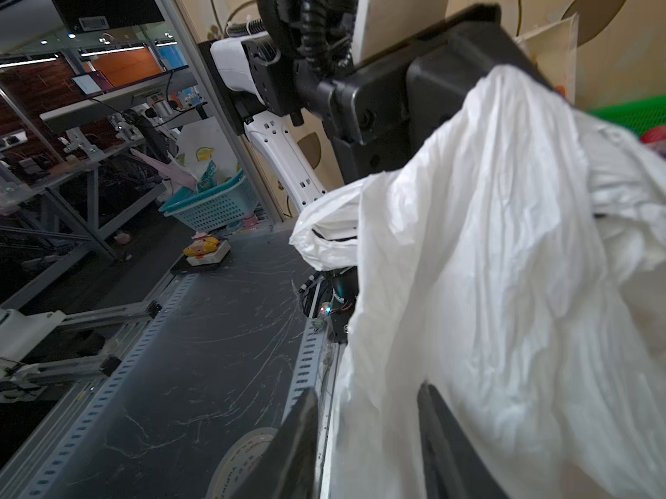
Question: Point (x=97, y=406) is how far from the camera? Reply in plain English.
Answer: The camera is 0.538 metres from point (x=97, y=406).

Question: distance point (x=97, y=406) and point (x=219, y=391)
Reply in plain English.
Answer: That's roughly 0.237 metres.

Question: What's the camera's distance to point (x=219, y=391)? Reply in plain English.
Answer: I'd estimate 0.466 metres.

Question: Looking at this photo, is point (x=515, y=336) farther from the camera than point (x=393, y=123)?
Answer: No.

